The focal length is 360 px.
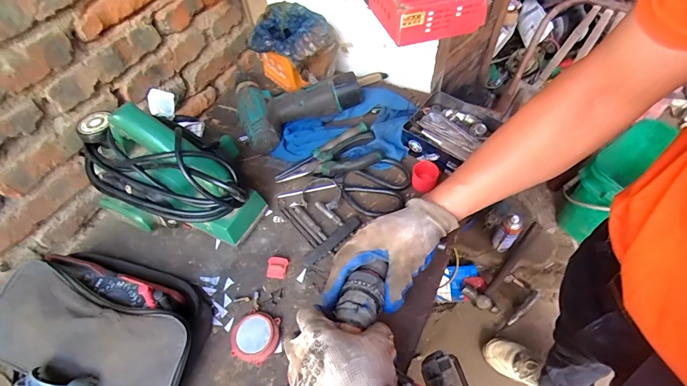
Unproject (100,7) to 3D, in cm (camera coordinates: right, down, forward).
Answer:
(-37.3, -28.5, 55.7)

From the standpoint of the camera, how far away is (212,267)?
487mm

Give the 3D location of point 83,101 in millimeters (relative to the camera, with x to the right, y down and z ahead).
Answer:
(-422, -148, 588)

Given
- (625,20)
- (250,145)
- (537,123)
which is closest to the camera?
(625,20)

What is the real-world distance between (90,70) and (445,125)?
57.0cm

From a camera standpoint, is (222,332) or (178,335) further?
(222,332)

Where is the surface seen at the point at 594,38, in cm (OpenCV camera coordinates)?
(80.5, -49.5, 117.2)

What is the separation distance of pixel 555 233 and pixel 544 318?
308 mm

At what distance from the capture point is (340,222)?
513 millimetres

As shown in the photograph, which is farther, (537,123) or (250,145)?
(250,145)

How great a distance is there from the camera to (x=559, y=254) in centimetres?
130.3

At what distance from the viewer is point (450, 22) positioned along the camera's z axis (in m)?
0.522

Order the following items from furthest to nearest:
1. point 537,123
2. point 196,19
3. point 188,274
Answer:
point 196,19
point 188,274
point 537,123

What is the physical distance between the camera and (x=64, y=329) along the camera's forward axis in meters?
0.379

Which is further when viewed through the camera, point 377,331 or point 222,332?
point 222,332

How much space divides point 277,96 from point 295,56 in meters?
0.074

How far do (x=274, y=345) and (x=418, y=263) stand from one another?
0.624 feet

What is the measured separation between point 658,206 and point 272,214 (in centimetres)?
44.0

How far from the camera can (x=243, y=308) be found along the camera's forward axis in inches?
17.83

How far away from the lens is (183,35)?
74.0cm

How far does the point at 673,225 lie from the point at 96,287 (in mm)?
580

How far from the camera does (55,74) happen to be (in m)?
0.530

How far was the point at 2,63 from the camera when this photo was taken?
46.0 cm
